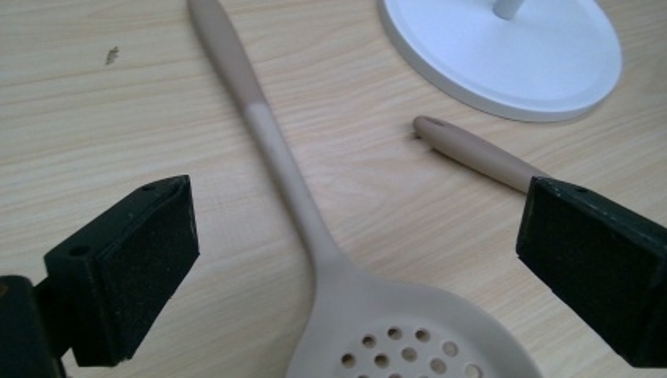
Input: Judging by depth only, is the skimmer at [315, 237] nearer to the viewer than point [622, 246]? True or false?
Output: False
